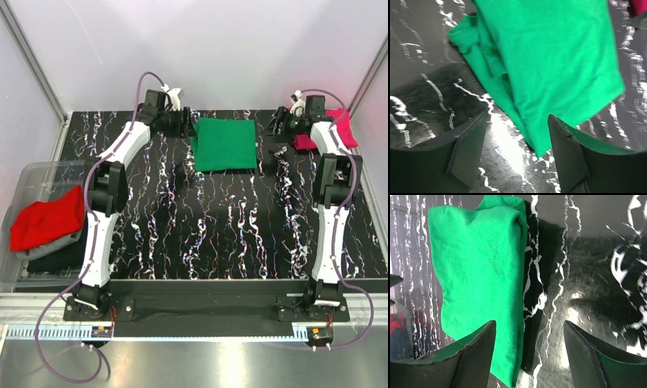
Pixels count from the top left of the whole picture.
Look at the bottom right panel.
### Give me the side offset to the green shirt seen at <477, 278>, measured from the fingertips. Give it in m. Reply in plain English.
The horizontal offset in the image from the tool tip to the green shirt seen at <477, 278> is 0.070 meters left.

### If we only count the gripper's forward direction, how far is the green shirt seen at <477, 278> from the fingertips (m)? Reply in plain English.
Moving straight along its axis, the tool tip reaches the level of the green shirt seen at <477, 278> after 0.090 meters.

